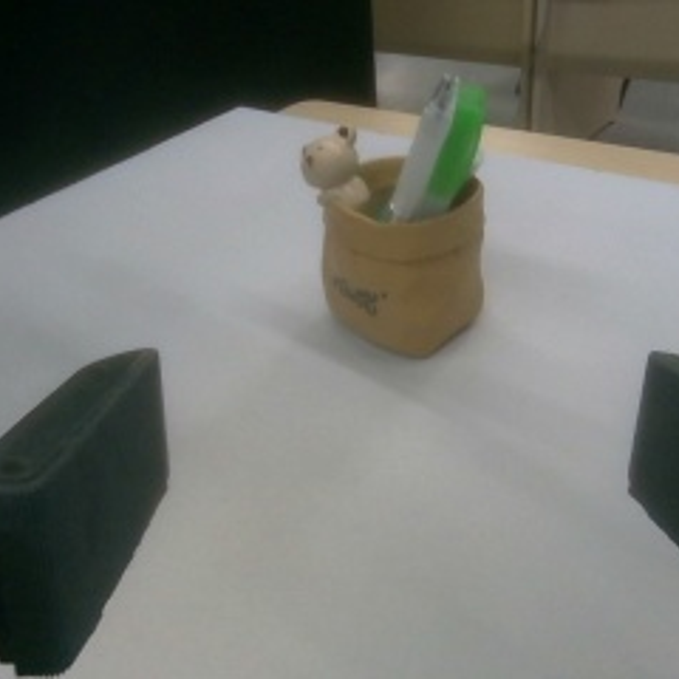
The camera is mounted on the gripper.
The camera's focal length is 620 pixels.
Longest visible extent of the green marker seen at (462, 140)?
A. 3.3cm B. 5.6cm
B

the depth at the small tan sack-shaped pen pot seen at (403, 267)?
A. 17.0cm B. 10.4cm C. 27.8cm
C

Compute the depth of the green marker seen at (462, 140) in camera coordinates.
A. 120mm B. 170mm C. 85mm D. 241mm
D

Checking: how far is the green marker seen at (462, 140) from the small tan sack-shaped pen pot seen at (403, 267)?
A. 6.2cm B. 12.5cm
A

